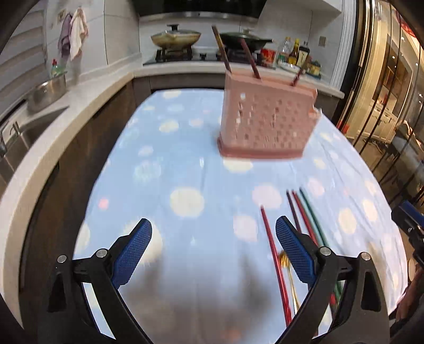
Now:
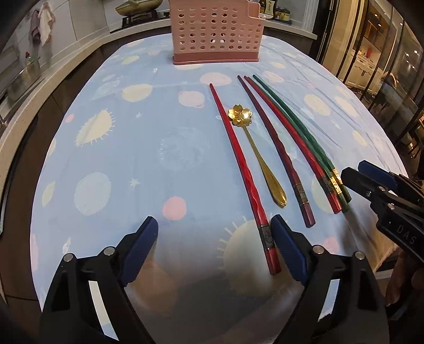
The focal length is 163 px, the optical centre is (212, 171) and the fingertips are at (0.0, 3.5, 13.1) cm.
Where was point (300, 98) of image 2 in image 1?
[335, 217]
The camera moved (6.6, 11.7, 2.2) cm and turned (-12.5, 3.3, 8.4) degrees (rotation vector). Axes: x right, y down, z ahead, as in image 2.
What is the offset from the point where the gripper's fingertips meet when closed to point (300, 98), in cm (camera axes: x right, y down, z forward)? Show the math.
In image 1: (335, 217)
Lens distortion: too large to triangulate
Depth by eye ~ 21.4 cm
Right of the camera ~ 14.1 cm
Down from the camera ~ -11.7 cm
Offset = (right, down, depth) - fingertips = (14.1, -11.7, 21.4) - (0.0, 3.5, 13.1) = (14.1, -15.2, 8.3) cm
Between the fingers? no
